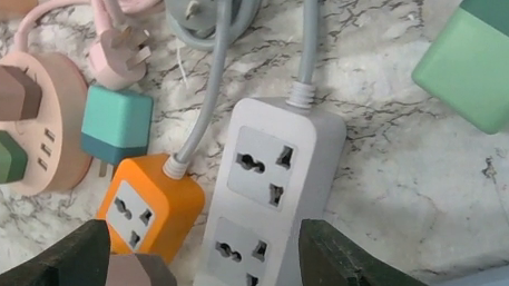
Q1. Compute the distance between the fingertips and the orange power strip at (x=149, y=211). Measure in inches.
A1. Close to 5.7 inches.

